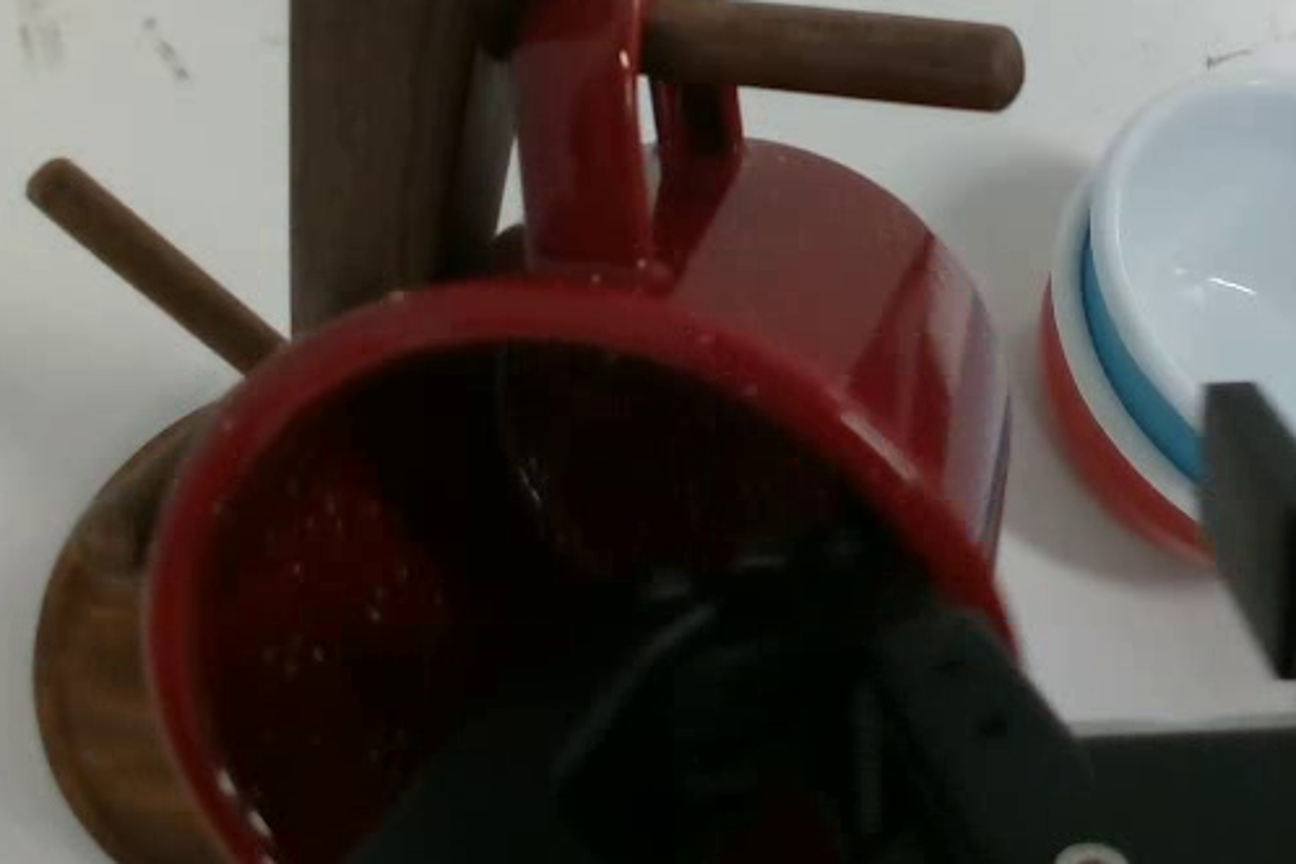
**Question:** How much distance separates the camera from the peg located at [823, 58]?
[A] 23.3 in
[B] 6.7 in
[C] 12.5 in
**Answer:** [B] 6.7 in

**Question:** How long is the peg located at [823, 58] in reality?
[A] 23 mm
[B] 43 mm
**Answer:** [B] 43 mm

